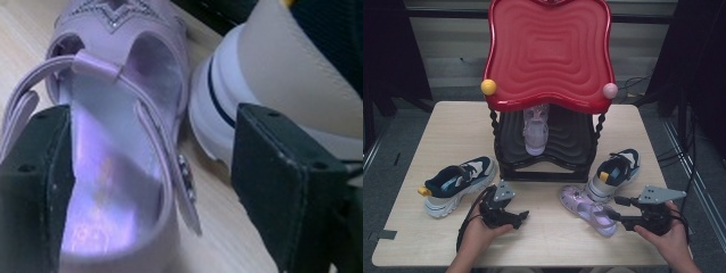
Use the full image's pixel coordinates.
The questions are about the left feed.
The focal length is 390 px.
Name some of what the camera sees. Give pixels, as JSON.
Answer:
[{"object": "lilac sandal", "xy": [116, 120]}]

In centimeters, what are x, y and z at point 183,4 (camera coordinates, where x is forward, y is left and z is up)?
(24.5, -0.1, 8.3)

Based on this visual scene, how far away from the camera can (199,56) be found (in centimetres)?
22.4

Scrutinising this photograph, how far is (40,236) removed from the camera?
0.229 feet

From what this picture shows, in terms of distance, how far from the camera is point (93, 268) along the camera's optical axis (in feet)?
0.368

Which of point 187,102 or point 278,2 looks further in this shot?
point 187,102

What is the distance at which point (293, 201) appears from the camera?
0.078 m

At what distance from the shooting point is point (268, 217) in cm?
8.8

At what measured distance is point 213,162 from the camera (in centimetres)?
18.6

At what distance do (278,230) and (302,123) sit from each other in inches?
3.05

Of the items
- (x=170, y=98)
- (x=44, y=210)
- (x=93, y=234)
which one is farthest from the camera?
(x=170, y=98)

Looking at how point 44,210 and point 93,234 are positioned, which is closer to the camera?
point 44,210

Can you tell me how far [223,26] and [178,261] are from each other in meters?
0.135

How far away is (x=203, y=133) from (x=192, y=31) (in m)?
0.086

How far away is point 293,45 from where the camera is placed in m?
0.136

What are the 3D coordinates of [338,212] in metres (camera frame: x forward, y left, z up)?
(0.077, -0.028, -0.013)

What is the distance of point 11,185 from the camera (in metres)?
0.066
